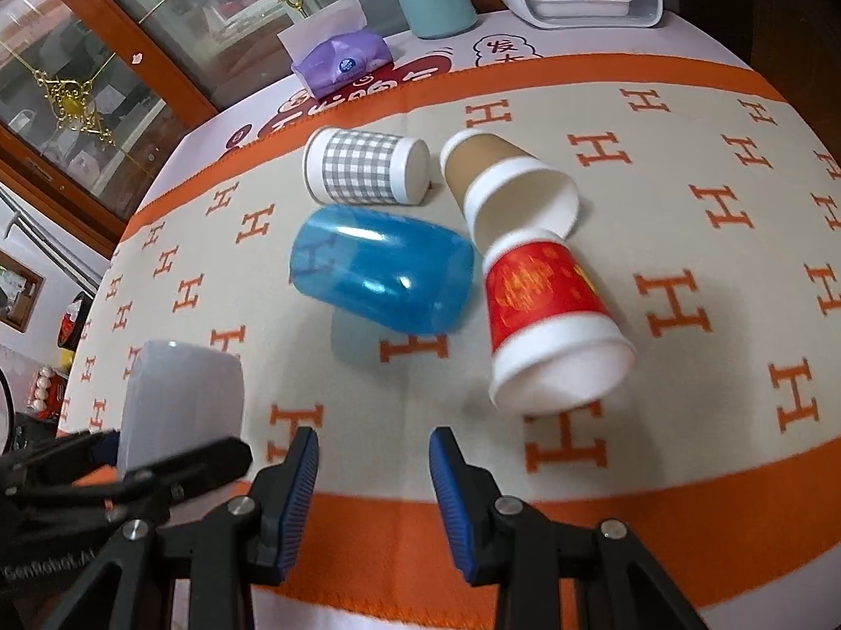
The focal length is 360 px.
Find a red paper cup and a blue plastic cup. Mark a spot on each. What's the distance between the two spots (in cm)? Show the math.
Red paper cup: at (561, 352), depth ≈ 12.7 cm
Blue plastic cup: at (396, 272), depth ≈ 19.5 cm
Offset in the image plane ≈ 7.3 cm
Depth offset = 19.5 - 12.7 = 6.8 cm
Distance = √(offset in the image plane² + depth offset²) = √(7.3² + 6.8²) = 10.0 cm
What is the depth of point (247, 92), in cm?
64.6
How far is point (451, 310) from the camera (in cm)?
20.7
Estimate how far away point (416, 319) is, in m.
0.201
